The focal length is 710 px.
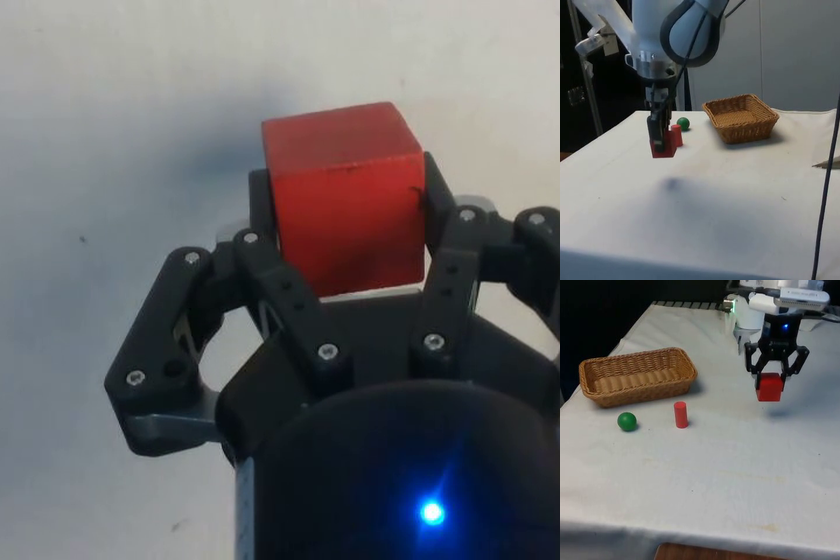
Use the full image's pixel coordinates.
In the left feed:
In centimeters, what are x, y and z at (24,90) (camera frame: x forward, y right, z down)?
(29.9, -10.8, -8.0)

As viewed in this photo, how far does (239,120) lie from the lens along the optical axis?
319mm

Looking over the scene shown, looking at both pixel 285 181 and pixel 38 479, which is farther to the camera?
pixel 38 479

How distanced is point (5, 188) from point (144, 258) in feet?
0.23

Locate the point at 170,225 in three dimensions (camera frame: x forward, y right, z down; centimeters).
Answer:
(34.3, -5.3, -2.7)

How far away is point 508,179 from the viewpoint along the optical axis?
14.05 inches

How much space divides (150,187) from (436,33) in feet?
0.47

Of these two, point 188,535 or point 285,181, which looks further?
point 188,535

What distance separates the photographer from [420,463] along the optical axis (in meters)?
0.11

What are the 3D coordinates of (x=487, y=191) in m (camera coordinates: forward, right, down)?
(0.358, 0.103, -0.044)

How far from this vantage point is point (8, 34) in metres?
0.29

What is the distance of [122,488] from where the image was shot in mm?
438

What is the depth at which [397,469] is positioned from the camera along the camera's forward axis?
0.11 m

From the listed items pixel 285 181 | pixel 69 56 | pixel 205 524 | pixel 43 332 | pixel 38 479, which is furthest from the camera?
pixel 205 524

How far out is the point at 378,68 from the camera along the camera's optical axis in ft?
1.04

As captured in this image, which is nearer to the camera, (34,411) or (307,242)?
(307,242)

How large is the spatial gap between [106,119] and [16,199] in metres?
0.06

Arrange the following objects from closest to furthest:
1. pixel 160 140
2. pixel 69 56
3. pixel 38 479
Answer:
pixel 69 56 → pixel 160 140 → pixel 38 479

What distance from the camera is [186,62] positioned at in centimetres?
30.2

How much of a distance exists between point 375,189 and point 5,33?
177 mm

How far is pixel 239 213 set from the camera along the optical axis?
34.5cm

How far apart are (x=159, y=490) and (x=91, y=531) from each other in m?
0.06

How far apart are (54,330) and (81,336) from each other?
0.046 ft
